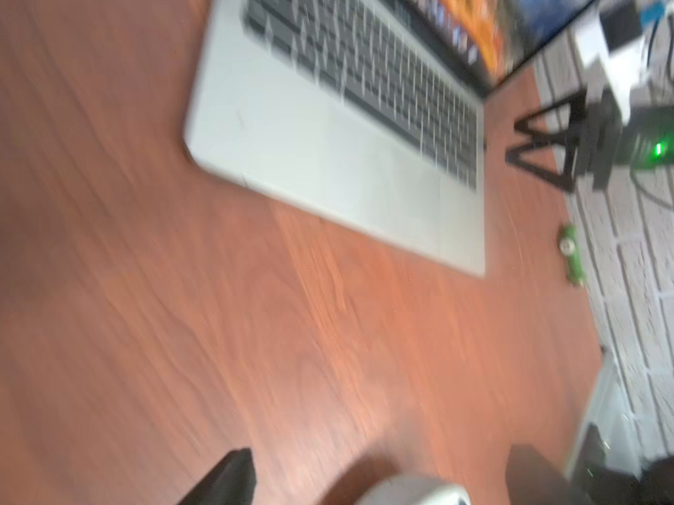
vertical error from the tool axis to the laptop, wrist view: 0.108 m up.
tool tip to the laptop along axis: 0.255 m.
